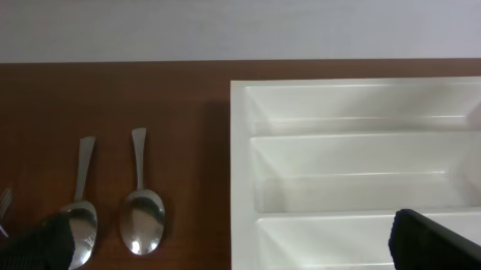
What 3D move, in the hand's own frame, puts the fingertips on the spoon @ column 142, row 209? 8.3 centimeters to the left, then 14.1 centimeters down, then 16.1 centimeters forward
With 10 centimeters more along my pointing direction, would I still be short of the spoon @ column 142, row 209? Yes
